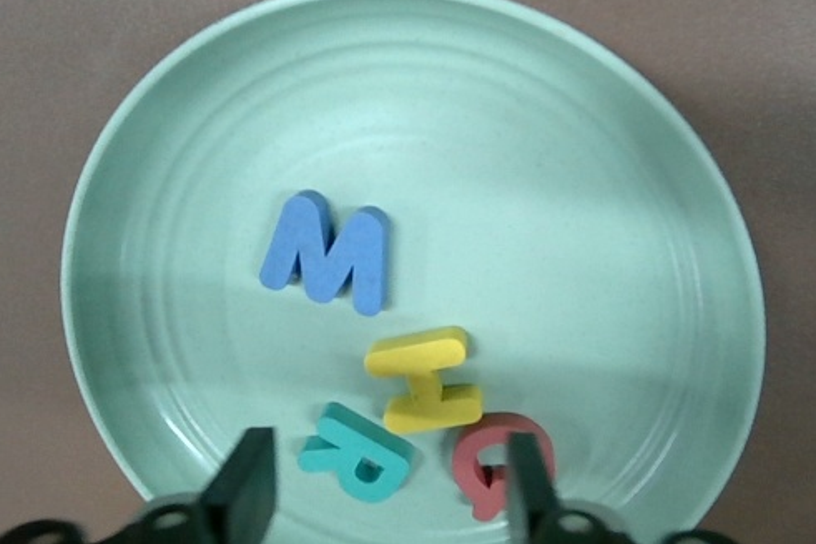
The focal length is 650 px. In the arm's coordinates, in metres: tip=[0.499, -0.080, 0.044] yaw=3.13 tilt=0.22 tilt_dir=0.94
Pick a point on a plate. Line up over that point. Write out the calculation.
Plate: pixel (567, 223)
Where the gripper would land: (413, 405)
Offset right in the image: about 0.045 m
Offset up in the image: about 0.058 m
Image right, in the arm's axes = (cos(yaw), sin(yaw)) = (cos(3.13), sin(3.13)) = (-1.000, 0.012)
Image up, in the arm's axes = (-sin(yaw), cos(yaw)) = (-0.012, -1.000)
Move = offset right * image right + offset up * image up = 0.045 * (-1.000, 0.012) + 0.058 * (-0.012, -1.000) = (-0.046, -0.057) m
Goal = tip + move = (0.499, -0.080) + (-0.046, -0.057) = (0.453, -0.137) m
Length of the move = sqrt((-0.046)^2 + (-0.057)^2) = 0.073 m
Already lined up (within 0.02 m)? 0.073 >= 0.02, so no
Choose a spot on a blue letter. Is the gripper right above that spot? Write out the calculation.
Blue letter: pixel (304, 252)
Where the gripper would land: (413, 405)
Offset right in the image: about -0.032 m
Offset up in the image: about 0.050 m
Image right, in the arm's axes = (cos(yaw), sin(yaw)) = (cos(3.13), sin(3.13)) = (-1.000, 0.012)
Image up, in the arm's axes = (-sin(yaw), cos(yaw)) = (-0.012, -1.000)
Move = offset right * image right + offset up * image up = -0.032 * (-1.000, 0.012) + 0.050 * (-0.012, -1.000) = (0.031, -0.050) m
Goal = tip + move = (0.499, -0.080) + (0.031, -0.050) = (0.530, -0.130) m
Length of the move = sqrt(0.031^2 + (-0.050)^2) = 0.059 m
Lined up (within 0.02 m)? 0.059 >= 0.02, so no
